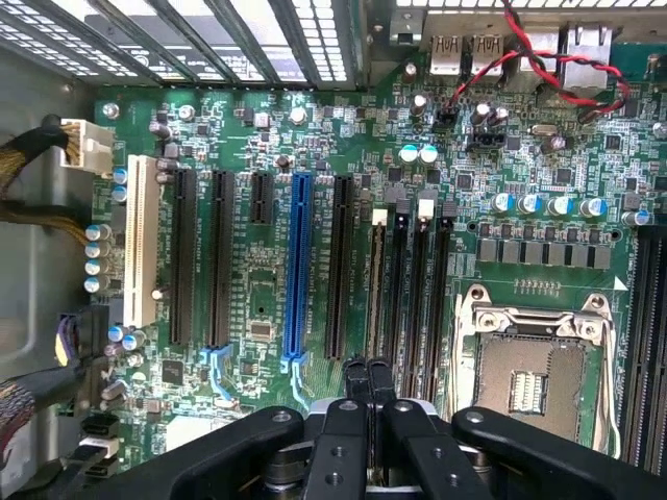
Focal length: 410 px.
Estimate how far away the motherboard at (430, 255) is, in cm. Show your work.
Actual size ≈ 27.1 cm
Edges: (89, 264), (636, 250)
Size in pixels = √((636 − 89)² + (264 − 250)²) = 547 px
Distance = focal length × actual size ÷ size in pixels = 410 × 27.1 ÷ 547 = 20.3 cm
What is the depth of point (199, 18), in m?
0.141
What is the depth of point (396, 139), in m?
0.201
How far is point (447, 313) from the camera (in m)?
0.202
